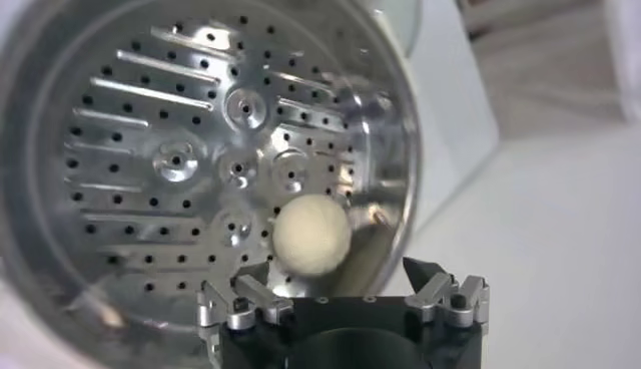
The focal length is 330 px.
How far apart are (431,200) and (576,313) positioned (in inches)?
11.33

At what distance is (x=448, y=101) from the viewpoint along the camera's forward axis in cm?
61.8

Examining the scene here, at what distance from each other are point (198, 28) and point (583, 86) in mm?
765

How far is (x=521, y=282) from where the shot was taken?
1.435 feet

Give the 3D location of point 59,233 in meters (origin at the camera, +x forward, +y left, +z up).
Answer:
(0.220, 0.178, -0.029)

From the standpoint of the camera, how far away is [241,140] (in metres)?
0.28

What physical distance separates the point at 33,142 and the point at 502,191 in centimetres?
64.2

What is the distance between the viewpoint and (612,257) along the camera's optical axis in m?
0.41

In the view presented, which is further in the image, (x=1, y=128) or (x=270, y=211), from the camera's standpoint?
(x=270, y=211)

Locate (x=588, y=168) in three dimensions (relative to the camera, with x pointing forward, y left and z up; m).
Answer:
(0.541, -0.440, 0.036)

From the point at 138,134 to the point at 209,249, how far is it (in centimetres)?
10.7

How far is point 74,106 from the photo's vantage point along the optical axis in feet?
0.73

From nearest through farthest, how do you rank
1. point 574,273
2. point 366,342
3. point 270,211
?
point 366,342
point 270,211
point 574,273

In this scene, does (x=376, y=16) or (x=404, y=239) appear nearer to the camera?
(x=376, y=16)

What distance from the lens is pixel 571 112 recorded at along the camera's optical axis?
2.223 ft

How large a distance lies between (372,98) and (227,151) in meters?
0.14

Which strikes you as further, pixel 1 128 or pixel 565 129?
pixel 565 129

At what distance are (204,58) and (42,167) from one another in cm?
13.7

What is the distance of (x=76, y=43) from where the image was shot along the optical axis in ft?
0.69

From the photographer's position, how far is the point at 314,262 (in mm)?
280

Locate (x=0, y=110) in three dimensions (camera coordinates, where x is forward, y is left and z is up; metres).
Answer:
(0.170, 0.168, 0.041)

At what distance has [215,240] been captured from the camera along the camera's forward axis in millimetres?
284

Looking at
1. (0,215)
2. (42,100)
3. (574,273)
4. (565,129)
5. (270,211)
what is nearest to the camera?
(0,215)
